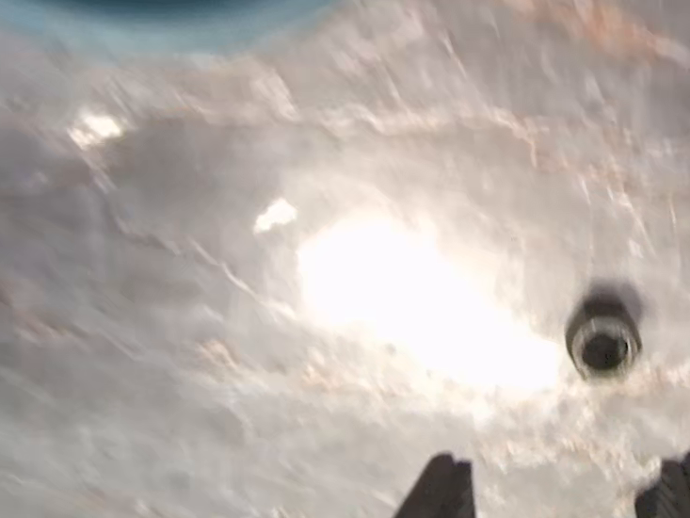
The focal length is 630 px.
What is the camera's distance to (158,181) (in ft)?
0.59

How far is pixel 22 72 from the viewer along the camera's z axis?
0.18 meters

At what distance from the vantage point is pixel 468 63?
14.7 centimetres

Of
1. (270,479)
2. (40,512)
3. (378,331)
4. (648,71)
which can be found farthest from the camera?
(40,512)

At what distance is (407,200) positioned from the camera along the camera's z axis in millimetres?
165

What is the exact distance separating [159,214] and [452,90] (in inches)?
3.13

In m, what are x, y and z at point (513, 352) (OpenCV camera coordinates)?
(0.046, 0.024, 0.175)

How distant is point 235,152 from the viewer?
6.74 inches

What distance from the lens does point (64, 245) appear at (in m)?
0.19

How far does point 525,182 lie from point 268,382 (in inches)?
3.45

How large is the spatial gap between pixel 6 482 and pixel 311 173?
0.12 m

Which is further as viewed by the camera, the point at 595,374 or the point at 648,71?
the point at 595,374

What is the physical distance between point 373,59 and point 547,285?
7.0 cm

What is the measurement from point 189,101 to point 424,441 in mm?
105

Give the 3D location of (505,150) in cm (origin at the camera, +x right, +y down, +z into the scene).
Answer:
(3.9, -2.5, 15.3)

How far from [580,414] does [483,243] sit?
0.184 ft

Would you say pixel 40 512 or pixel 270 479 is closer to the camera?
pixel 270 479

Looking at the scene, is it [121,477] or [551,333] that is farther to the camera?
[121,477]

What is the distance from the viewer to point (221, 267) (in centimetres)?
18.5

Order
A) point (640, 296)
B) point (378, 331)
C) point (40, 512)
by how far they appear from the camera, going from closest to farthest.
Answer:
point (640, 296)
point (378, 331)
point (40, 512)

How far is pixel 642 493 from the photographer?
0.18 meters

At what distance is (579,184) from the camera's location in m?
0.15

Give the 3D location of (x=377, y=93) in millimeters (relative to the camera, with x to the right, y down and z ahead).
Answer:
(8, -37, 156)
